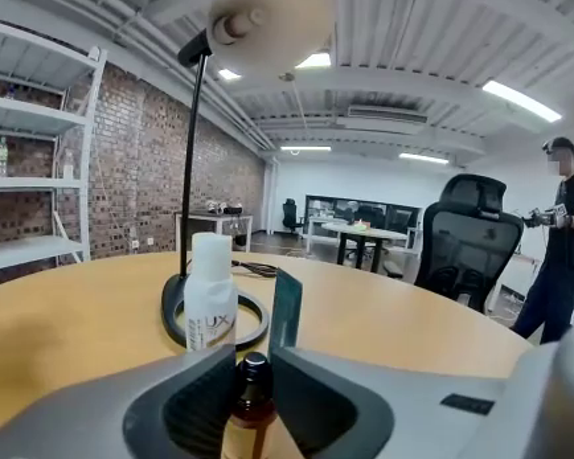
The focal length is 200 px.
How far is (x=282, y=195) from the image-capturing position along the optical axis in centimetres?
546.1

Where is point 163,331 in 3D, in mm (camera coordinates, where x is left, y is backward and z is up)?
(153, -202, -130)

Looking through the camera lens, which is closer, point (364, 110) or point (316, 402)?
point (316, 402)

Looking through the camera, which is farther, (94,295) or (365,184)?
(365,184)

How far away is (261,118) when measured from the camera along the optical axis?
167.62 inches

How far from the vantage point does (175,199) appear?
2.57m

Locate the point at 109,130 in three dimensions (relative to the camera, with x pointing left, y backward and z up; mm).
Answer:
(1748, -1438, 1074)

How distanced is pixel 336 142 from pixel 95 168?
5147mm

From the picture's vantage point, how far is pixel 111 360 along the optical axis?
0.428ft

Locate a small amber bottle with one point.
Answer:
[246, 421]

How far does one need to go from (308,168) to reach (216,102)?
3.01 metres

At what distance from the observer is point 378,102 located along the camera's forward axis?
3.27 m

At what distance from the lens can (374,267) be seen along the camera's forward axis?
2.27 meters

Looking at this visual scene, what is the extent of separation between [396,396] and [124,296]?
372mm

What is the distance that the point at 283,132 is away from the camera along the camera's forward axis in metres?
4.83

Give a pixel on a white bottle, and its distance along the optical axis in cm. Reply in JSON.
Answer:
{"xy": [210, 296], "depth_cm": 11.9}

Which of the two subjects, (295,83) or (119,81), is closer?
(119,81)

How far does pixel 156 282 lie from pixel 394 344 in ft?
1.40

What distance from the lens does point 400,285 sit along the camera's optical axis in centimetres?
51.5
